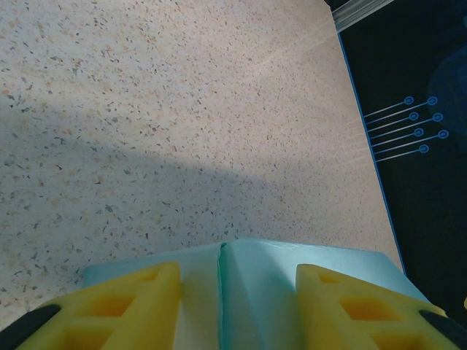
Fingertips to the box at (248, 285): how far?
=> 0.013 m.
